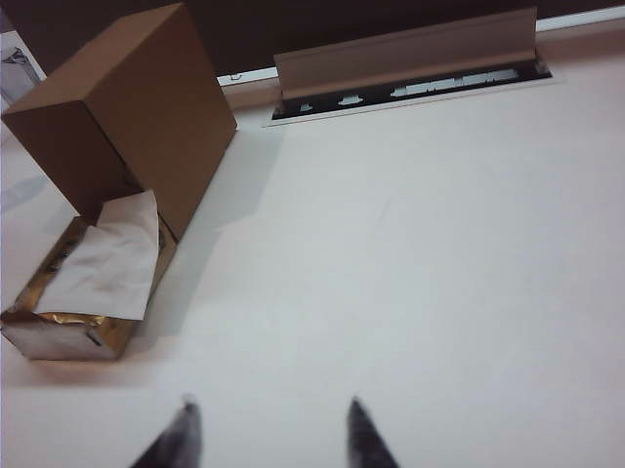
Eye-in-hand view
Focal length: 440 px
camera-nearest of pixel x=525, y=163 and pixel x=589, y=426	pixel x=589, y=426
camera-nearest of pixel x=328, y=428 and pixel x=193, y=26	pixel x=328, y=428
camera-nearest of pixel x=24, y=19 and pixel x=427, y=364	pixel x=427, y=364
